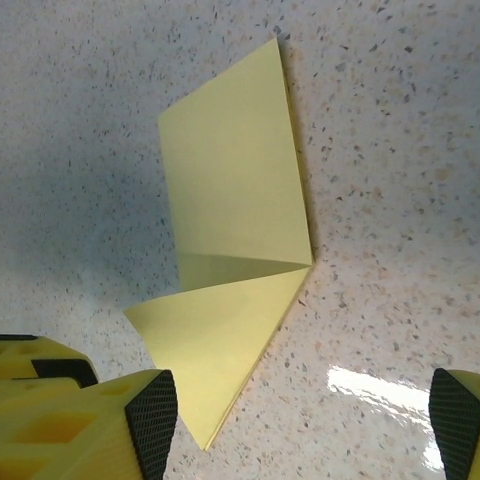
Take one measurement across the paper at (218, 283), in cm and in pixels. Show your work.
Real size: about 20.0 cm
Edges: (192, 434), (260, 48)
Size in pixels = sqrt((260 - 192)^2 + (434 - 48)^2) = 392 px
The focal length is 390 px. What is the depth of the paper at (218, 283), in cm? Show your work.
Depth = focal length * real size / size in pixels = 390 * 20.0 / 392 = 19.9 cm
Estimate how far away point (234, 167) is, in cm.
19.2
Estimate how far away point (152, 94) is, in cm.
23.2
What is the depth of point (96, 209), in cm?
28.5
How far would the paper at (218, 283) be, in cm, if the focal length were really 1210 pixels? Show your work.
Depth = focal length * real size / size in pixels = 1210 * 20.0 / 392 = 61.7 cm
